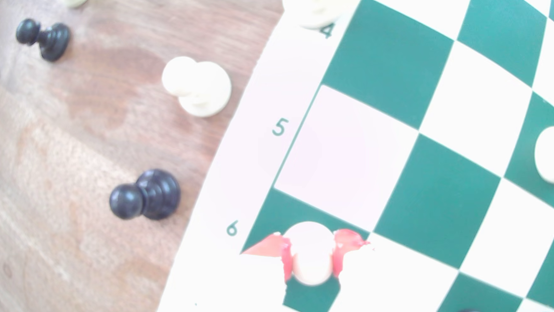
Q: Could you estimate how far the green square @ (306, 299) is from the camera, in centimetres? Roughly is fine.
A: roughly 13 cm
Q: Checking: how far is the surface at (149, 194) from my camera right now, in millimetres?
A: roughly 126 mm
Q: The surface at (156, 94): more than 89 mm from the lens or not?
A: yes
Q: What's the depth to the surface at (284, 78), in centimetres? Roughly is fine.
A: roughly 13 cm
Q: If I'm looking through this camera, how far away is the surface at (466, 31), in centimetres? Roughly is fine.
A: roughly 12 cm
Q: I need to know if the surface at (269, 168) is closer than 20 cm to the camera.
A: yes
